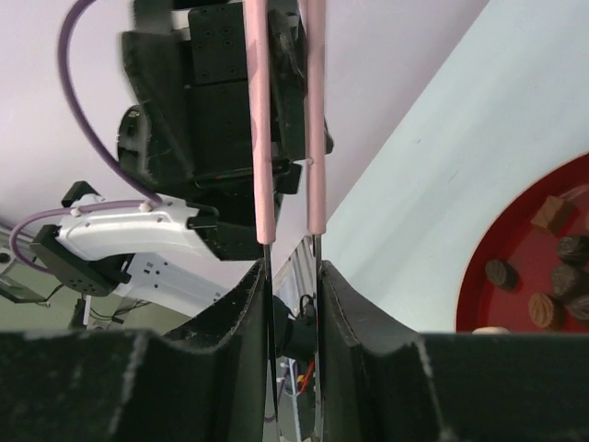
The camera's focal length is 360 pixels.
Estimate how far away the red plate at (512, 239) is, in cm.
35.0
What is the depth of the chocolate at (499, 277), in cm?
36.0
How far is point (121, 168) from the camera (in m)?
0.280
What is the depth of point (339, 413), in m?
0.068
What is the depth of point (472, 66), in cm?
59.3
